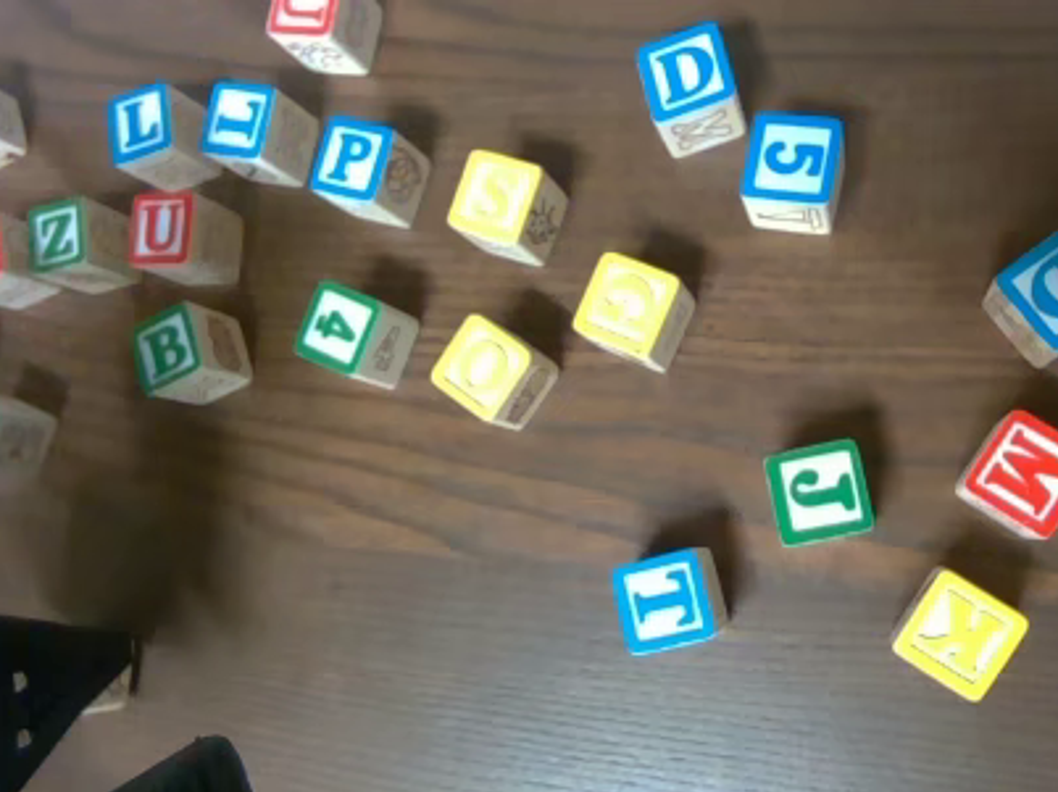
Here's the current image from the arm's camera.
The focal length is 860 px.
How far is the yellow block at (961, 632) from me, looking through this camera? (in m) 0.260 m
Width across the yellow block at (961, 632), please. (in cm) 3.0 cm
